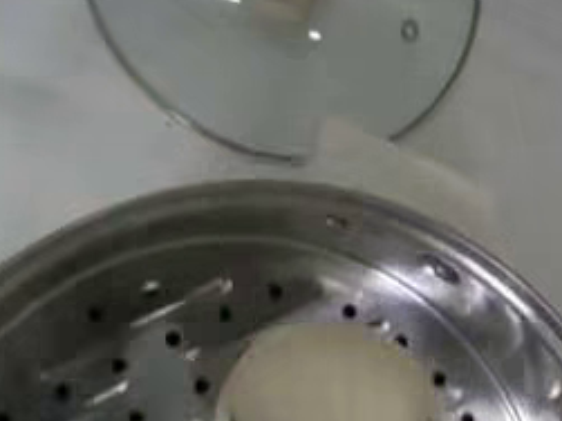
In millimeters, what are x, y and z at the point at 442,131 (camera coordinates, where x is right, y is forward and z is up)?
(113, 517, 55)

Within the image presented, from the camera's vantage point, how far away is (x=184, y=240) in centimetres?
28.8

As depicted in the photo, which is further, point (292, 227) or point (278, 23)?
point (278, 23)

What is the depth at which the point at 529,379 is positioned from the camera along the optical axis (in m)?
0.280

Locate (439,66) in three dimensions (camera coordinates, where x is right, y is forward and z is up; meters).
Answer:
(0.112, 0.521, 0.100)

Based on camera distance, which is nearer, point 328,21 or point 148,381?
point 148,381

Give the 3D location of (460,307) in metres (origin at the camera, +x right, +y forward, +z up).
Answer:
(0.072, 0.288, -0.039)

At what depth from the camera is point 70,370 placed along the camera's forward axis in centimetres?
29.2

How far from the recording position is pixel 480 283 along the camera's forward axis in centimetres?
27.9

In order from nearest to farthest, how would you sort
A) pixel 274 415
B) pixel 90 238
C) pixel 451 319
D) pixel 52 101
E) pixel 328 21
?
pixel 274 415 → pixel 90 238 → pixel 451 319 → pixel 52 101 → pixel 328 21

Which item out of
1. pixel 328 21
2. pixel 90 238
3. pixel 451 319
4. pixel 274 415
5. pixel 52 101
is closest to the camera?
pixel 274 415

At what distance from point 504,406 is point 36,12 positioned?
1.216 ft

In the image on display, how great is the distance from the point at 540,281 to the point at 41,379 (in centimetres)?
35.5

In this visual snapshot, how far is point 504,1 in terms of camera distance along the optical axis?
55.1cm

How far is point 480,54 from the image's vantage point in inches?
21.11

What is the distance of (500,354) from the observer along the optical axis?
0.284m

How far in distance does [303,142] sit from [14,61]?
0.188 metres

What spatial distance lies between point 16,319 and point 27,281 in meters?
0.020

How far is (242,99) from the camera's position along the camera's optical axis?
48.9 centimetres

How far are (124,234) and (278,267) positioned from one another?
69 millimetres

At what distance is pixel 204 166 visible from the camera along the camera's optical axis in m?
0.478

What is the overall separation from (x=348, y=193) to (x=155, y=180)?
21.9cm

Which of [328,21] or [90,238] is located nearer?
[90,238]
